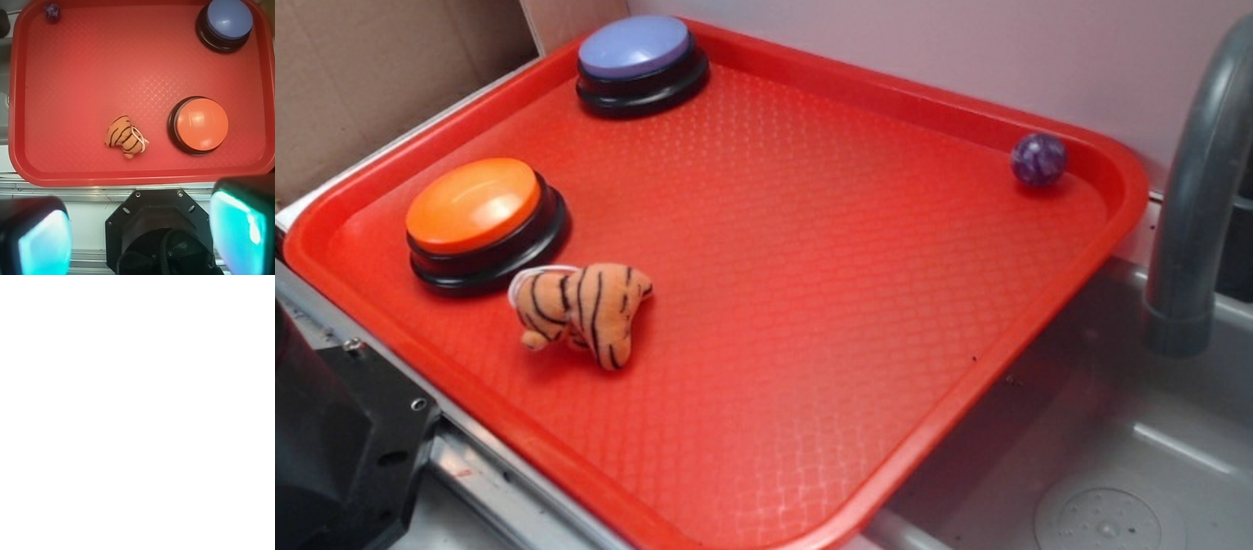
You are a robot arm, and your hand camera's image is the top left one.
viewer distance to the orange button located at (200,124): 254 millimetres.
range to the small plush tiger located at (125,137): 253 millimetres.
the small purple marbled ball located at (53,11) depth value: 286 millimetres.
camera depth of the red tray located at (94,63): 290 millimetres.
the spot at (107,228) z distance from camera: 260 millimetres.
